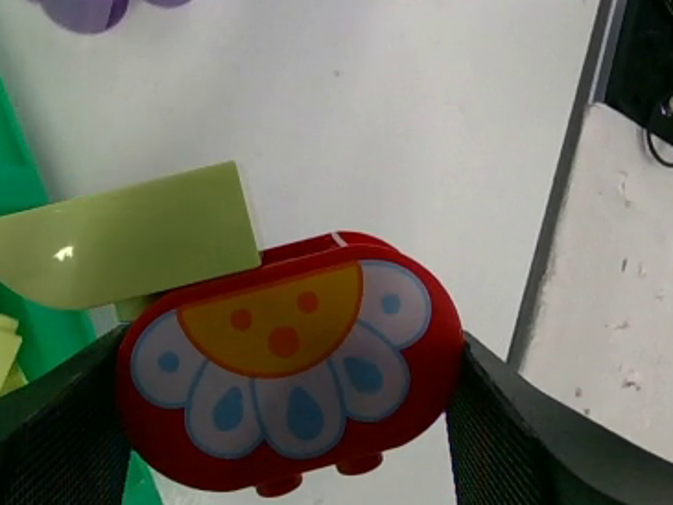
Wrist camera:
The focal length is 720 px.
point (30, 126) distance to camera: 11.5 inches
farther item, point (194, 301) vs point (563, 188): point (563, 188)
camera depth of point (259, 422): 4.9 inches
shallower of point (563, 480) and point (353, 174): point (563, 480)
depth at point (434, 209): 14.5 inches
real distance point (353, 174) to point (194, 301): 9.2 inches
